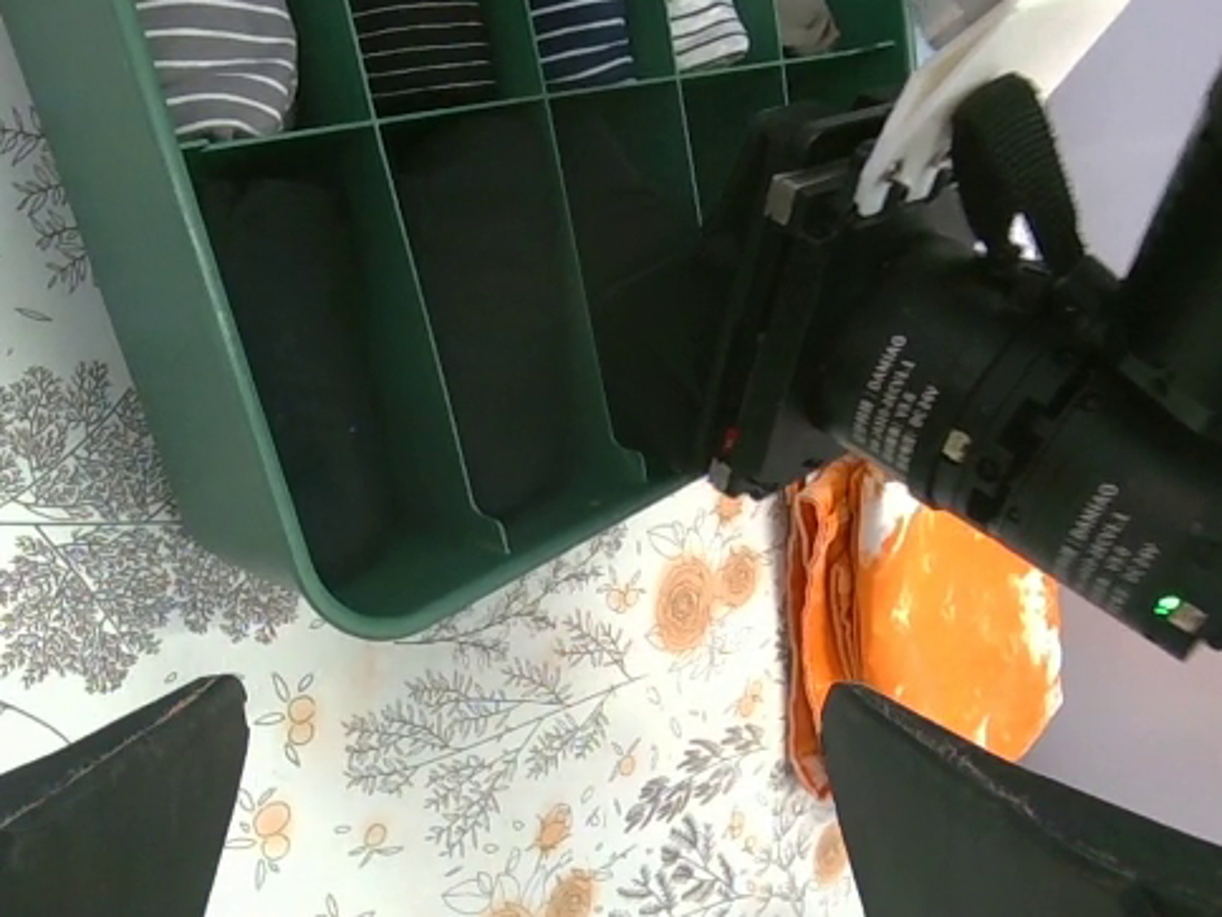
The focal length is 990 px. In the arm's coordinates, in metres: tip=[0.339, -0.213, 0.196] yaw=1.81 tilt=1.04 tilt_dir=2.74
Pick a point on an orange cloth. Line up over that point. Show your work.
Orange cloth: at (910, 605)
Spot straight below the gripper: (88, 595)
Error right in the picture ≈ 0.383 m
Error up in the picture ≈ -0.033 m
Picture right, in the arm's axes = (cos(yaw), sin(yaw)) = (cos(1.81), sin(1.81)) = (-0.237, 0.972)
Picture up, in the arm's axes = (-sin(yaw), cos(yaw)) = (-0.972, -0.237)
Move = error right × picture right + error up × picture up = 0.383 × (-0.237, 0.972) + (-0.033) × (-0.972, -0.237) = (-0.059, 0.380) m
New position = tip + move = (0.339, -0.213) + (-0.059, 0.380) = (0.280, 0.167) m
Length of the move = √((-0.059)² + 0.380²) = 0.385 m
Lined up before moving (within 0.02 m)? 0.385 ≥ 0.02, so no
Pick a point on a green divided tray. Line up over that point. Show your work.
Green divided tray: at (132, 175)
Spot straight below the gripper: (88, 595)
Error right in the picture ≈ -0.010 m, after correcting for the viewing angle (in raw pixels, the point is right of the landing spot)
Error up in the picture ≈ 0.096 m
Picture right, in the arm's axes = (cos(yaw), sin(yaw)) = (cos(1.81), sin(1.81)) = (-0.237, 0.972)
Picture up, in the arm's axes = (-sin(yaw), cos(yaw)) = (-0.972, -0.237)
Move = error right × picture right + error up × picture up = -0.010 × (-0.237, 0.972) + 0.096 × (-0.972, -0.237) = (-0.091, -0.032) m
New position = tip + move = (0.339, -0.213) + (-0.091, -0.032) = (0.248, -0.245) m
Length of the move = √((-0.091)² + (-0.032)²) = 0.096 m
Lined up before moving (within 0.02 m)? 0.096 ≥ 0.02, so no
